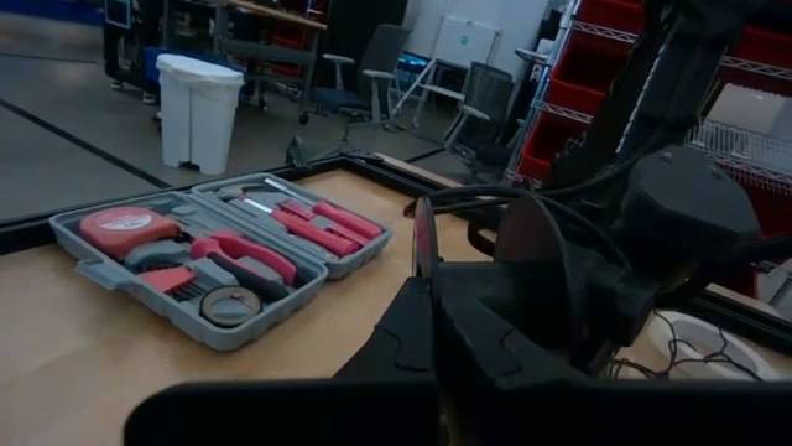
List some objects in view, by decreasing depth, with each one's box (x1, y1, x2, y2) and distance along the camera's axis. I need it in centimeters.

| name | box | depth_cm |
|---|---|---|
| whiteboard easel | [392, 15, 501, 128] | 458.4 |
| office chair | [444, 62, 514, 176] | 316.2 |
| office chair | [312, 25, 410, 144] | 291.9 |
| white trash can | [156, 55, 244, 175] | 222.8 |
| red storage bin | [731, 26, 792, 69] | 136.7 |
| white round spool | [648, 311, 781, 380] | 45.8 |
| red screwdriver | [265, 178, 382, 239] | 45.5 |
| gray tool case | [192, 173, 392, 280] | 44.3 |
| red screwdriver | [240, 196, 360, 258] | 40.2 |
| gray tool case | [50, 192, 328, 351] | 39.5 |
| black tape roll | [199, 286, 264, 328] | 30.2 |

